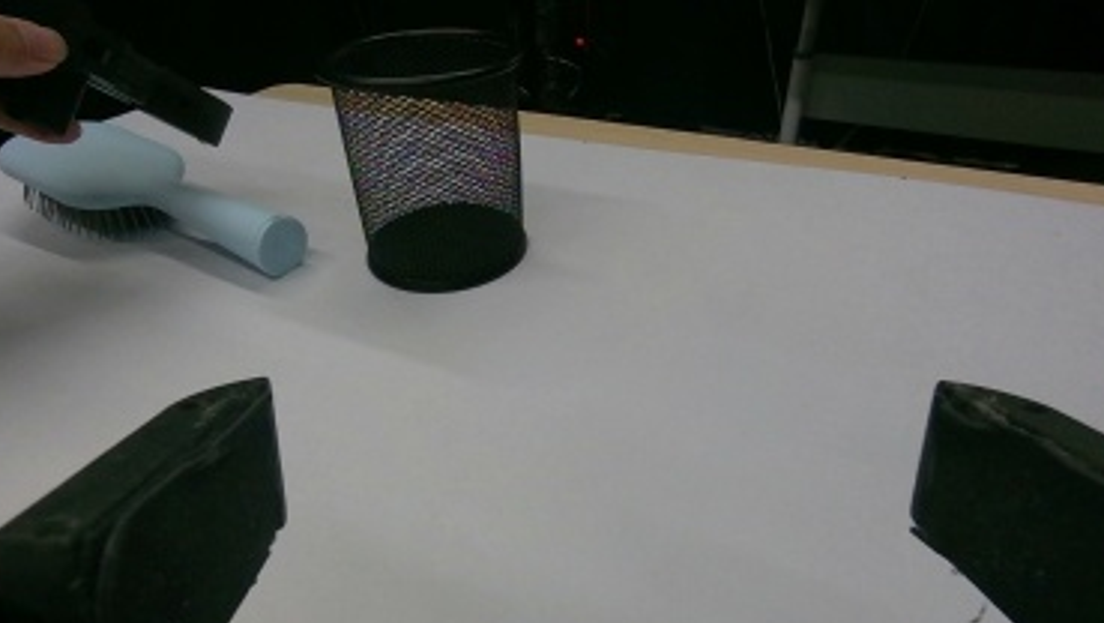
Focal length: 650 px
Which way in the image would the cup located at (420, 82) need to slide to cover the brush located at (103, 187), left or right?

left

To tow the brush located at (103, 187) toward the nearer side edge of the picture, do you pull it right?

no

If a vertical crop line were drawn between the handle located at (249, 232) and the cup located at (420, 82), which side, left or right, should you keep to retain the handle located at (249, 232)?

left

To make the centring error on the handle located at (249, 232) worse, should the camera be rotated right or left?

right

